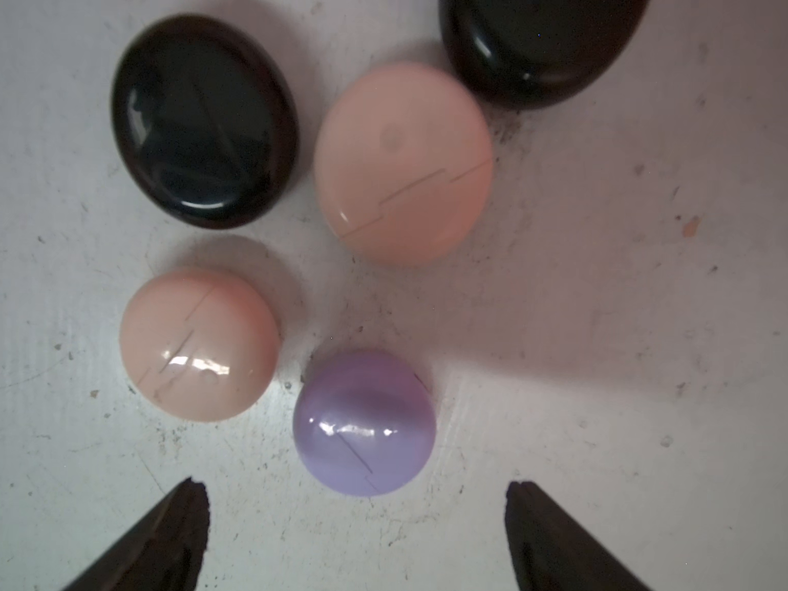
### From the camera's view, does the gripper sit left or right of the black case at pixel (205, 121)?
right

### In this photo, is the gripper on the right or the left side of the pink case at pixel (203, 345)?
right

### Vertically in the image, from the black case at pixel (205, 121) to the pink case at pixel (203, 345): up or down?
down

